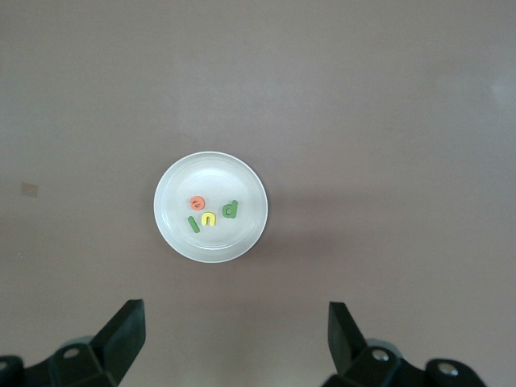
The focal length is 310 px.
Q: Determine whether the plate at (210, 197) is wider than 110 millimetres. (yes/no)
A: Yes.
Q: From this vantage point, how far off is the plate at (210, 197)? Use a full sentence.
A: The z-distance from the camera to the plate at (210, 197) is 559 millimetres.
